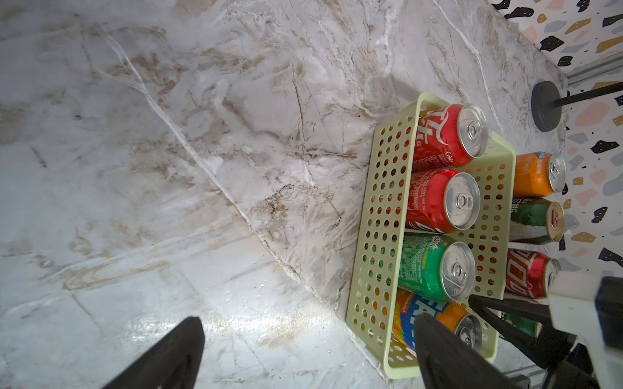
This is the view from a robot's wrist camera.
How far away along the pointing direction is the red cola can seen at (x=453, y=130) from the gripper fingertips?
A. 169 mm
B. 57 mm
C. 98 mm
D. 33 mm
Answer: A
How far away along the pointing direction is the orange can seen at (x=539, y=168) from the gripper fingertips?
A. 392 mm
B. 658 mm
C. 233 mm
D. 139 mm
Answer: C
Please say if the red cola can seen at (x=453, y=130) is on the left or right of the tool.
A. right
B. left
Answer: A
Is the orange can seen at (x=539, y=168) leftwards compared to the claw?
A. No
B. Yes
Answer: A
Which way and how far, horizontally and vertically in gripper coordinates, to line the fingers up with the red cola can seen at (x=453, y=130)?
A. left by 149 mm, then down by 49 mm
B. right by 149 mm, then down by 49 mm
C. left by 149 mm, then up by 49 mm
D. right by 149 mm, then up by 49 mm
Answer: D
